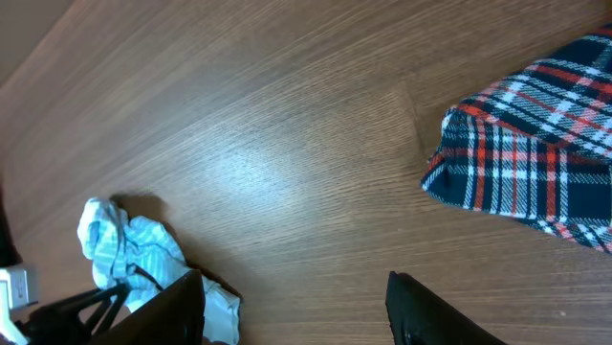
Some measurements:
measured fingertip distance to the cloth at (126, 244) (centimetres): 37
